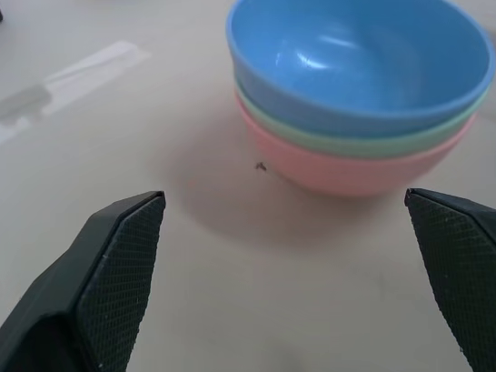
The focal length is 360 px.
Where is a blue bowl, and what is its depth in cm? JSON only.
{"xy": [352, 52], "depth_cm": 26.0}
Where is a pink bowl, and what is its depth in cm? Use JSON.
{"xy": [345, 169], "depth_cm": 17.1}
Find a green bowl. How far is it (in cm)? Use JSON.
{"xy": [362, 138], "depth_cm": 15.8}
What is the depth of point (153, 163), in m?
0.257
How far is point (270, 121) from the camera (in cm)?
17.6
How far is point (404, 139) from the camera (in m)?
0.158
